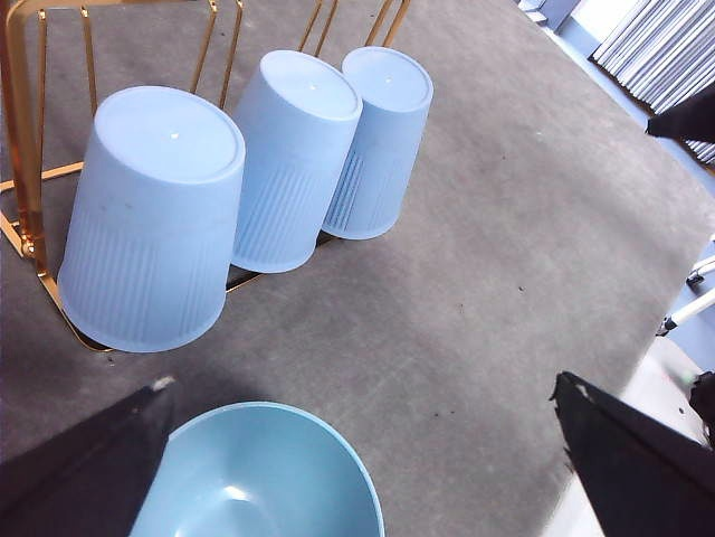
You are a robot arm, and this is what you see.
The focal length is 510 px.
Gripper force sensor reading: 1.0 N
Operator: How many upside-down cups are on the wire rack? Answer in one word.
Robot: Three
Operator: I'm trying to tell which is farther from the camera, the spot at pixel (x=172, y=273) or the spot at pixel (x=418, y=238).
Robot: the spot at pixel (x=418, y=238)
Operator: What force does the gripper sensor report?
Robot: 1.0 N
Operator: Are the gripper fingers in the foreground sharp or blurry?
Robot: Blurry
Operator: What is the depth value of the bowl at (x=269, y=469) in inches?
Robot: 10.9 inches
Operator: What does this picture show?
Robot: Upside-down light blue cups on a gold wire rack and a blue bowl-like container sit on a grey tabletop, with dark gripper fingers at the edges.
